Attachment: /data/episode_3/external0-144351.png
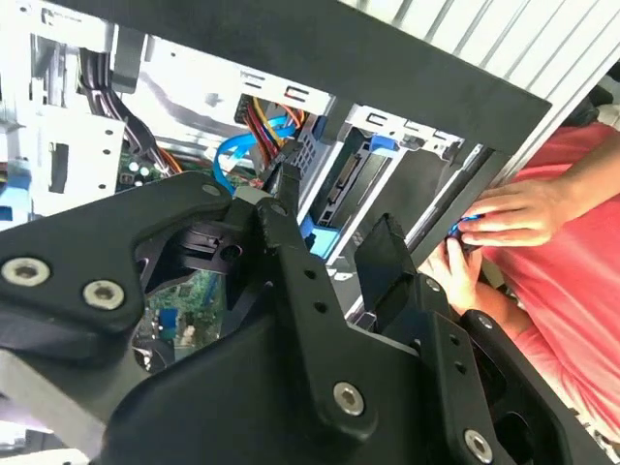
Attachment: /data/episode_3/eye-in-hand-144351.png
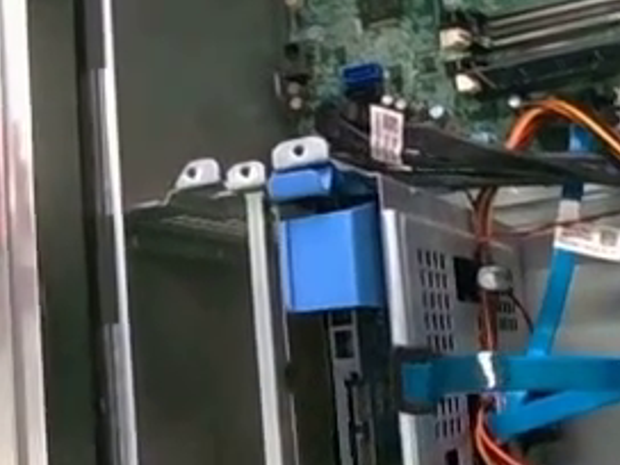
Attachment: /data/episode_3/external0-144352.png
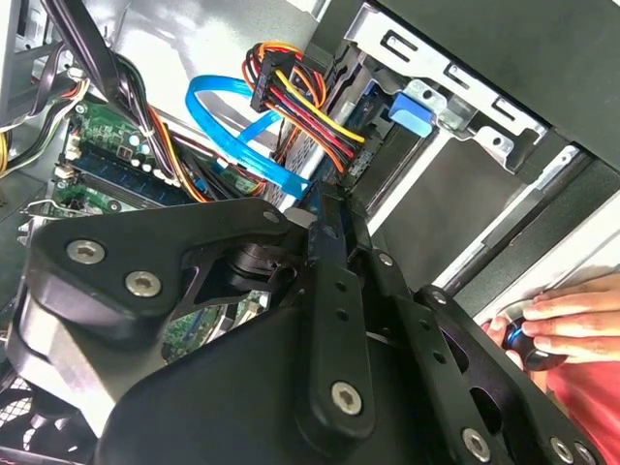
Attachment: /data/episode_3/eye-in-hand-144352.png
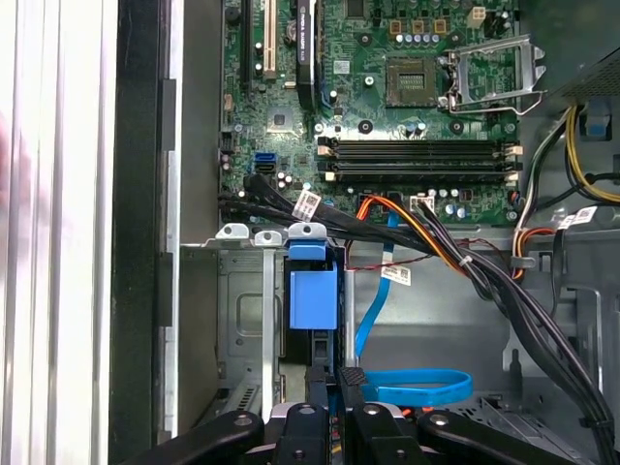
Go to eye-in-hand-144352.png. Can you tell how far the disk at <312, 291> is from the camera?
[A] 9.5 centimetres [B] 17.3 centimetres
[B] 17.3 centimetres
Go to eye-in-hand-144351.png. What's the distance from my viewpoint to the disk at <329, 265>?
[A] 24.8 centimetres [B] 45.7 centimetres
[A] 24.8 centimetres
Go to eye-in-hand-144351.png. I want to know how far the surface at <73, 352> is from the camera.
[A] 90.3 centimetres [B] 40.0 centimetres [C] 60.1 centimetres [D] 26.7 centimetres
[D] 26.7 centimetres
